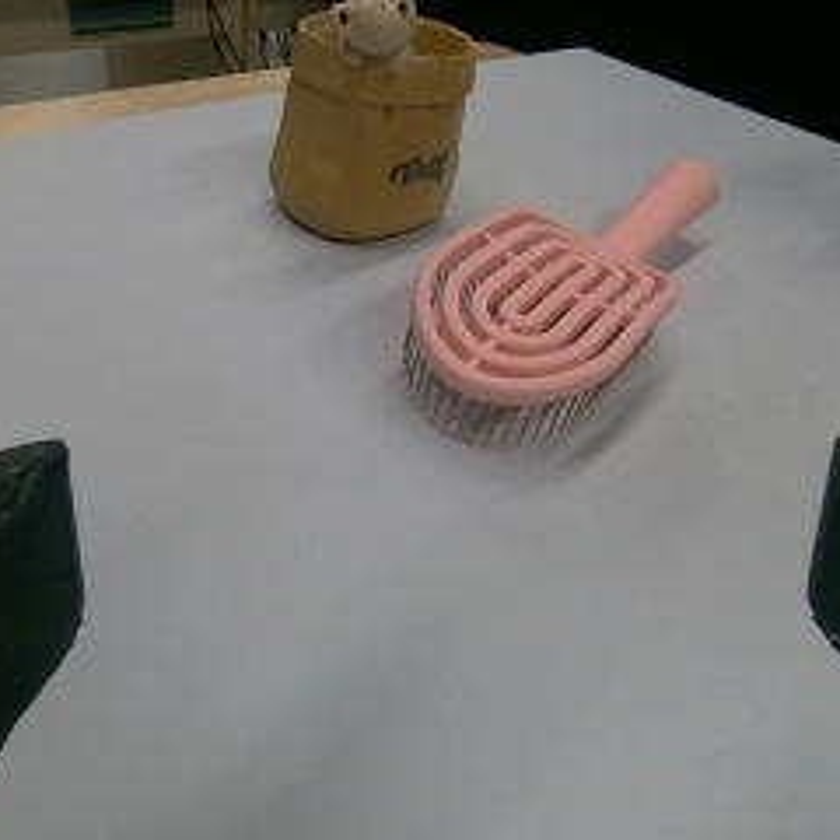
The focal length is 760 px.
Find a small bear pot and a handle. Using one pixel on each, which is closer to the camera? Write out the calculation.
Small bear pot: pixel (372, 113), depth ~ 29.7 cm
Handle: pixel (680, 194), depth ~ 34.7 cm
Comparison: 29.7 < 34.7
Closer to the camera: small bear pot
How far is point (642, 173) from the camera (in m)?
0.448
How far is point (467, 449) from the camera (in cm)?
24.1
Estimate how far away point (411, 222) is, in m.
0.338
